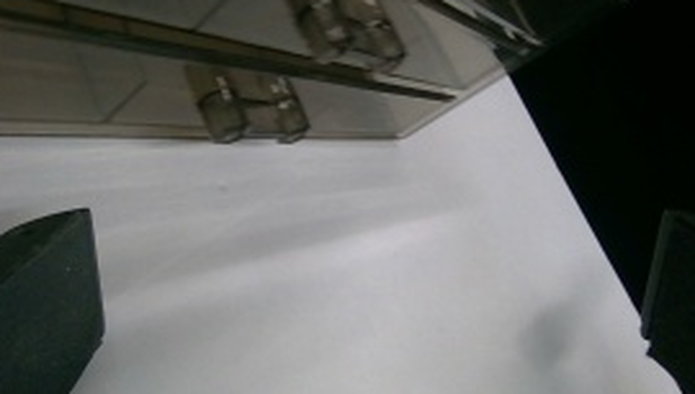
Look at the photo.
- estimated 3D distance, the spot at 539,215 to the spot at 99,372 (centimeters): 32
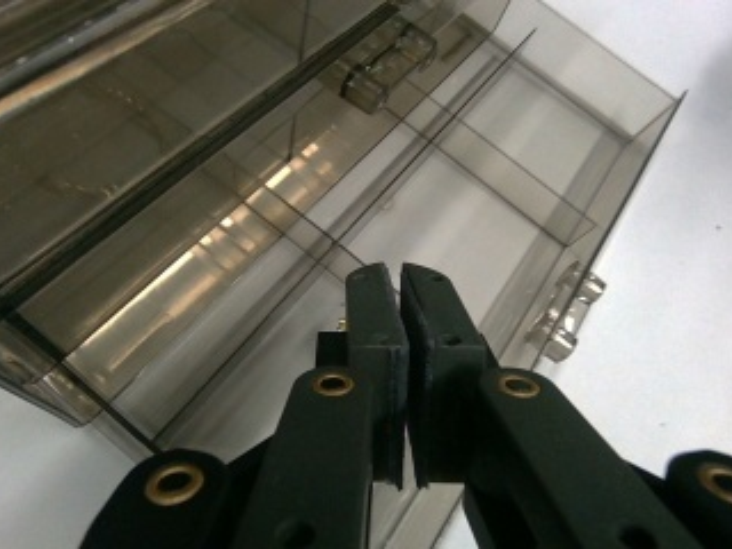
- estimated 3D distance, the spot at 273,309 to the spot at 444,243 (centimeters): 7
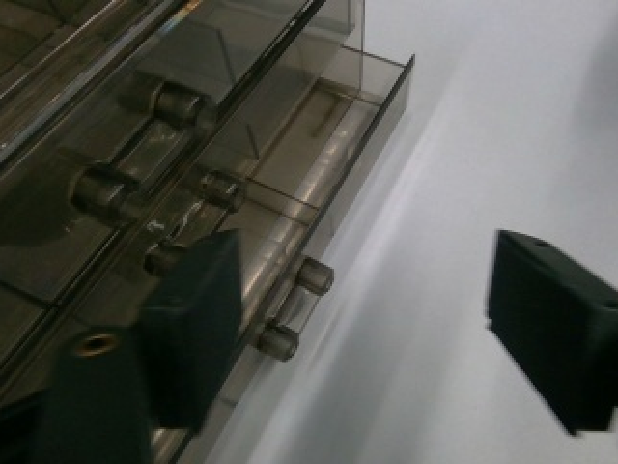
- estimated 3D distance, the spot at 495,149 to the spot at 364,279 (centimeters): 9
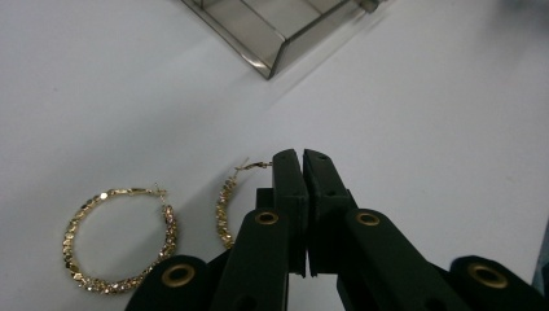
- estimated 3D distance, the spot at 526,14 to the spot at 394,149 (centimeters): 25
